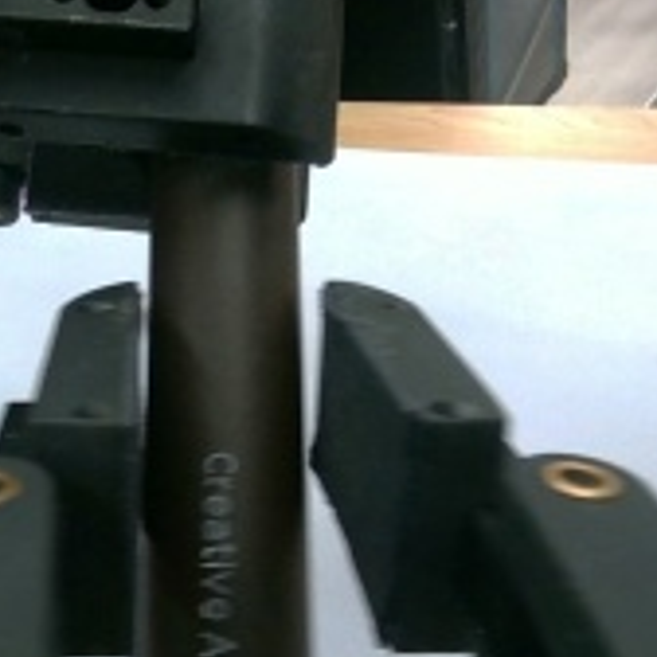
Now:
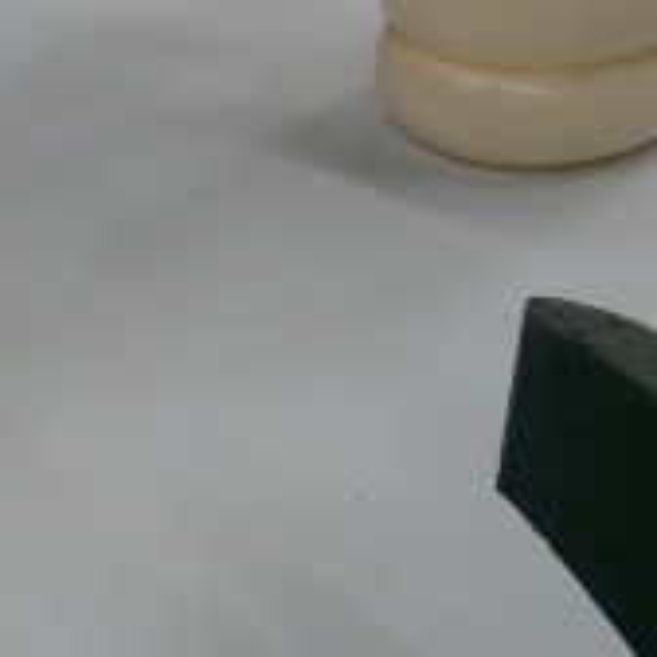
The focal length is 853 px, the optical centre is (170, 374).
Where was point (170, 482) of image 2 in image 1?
out of view
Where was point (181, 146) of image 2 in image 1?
hidden
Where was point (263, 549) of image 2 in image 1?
out of view
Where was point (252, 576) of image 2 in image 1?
out of view
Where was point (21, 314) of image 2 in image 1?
out of view
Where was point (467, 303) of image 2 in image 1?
out of view
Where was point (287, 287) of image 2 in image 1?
out of view
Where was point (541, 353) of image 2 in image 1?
on the gripper
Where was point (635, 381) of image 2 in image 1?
on the gripper
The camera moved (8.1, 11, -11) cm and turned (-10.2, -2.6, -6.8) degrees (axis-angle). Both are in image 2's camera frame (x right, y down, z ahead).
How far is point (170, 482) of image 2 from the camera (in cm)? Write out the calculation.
In image 1: out of view, so can't triangulate
Depth ≈ 19.8 cm
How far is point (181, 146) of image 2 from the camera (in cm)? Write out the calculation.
In image 1: hidden, so can't triangulate
Depth ≈ 30.5 cm
